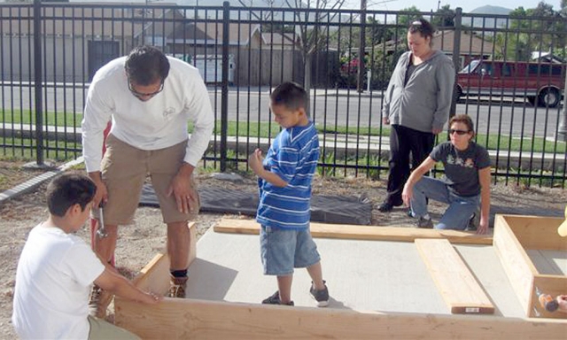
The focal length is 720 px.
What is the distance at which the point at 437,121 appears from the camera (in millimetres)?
6824

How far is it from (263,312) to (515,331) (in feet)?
4.32

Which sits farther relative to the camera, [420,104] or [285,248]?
[420,104]

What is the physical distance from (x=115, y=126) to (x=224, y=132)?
471cm

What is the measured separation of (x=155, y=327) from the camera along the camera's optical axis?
3896 millimetres

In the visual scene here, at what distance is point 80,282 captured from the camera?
3.15 m

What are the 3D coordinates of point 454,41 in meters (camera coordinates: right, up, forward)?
(2.03, 1.53, 8.48)

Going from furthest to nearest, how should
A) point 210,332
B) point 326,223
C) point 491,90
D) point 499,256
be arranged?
point 491,90
point 326,223
point 499,256
point 210,332

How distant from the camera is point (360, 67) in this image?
31.0 feet

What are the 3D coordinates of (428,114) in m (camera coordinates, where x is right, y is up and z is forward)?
(1.40, 0.53, 6.90)

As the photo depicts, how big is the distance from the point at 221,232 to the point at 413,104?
2.32 m

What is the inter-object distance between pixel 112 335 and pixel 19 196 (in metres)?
4.68

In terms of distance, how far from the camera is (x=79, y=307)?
3.24m

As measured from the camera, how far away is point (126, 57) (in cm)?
412

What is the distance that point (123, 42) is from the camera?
9.77 metres

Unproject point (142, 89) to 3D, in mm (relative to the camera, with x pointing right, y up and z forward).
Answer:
(-757, 430, 3834)

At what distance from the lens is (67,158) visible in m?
9.95

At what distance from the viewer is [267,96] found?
25.6 metres

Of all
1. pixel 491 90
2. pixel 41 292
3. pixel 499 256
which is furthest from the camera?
pixel 491 90

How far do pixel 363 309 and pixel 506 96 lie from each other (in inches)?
913

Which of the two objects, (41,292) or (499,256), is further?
(499,256)

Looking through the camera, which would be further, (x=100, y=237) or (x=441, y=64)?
(x=441, y=64)

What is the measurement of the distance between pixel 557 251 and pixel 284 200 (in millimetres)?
2858
